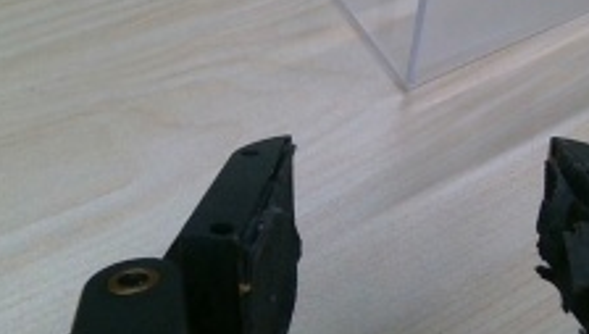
Pick the nearer of point (x=456, y=282) and point (x=266, y=266).
point (x=266, y=266)

What depth does the camera see point (x=140, y=17) at, in meters?
approx. 0.200 m

Please tell me the depth of point (x=190, y=88) as seen from the camera. Answer in meters.
approx. 0.183 m

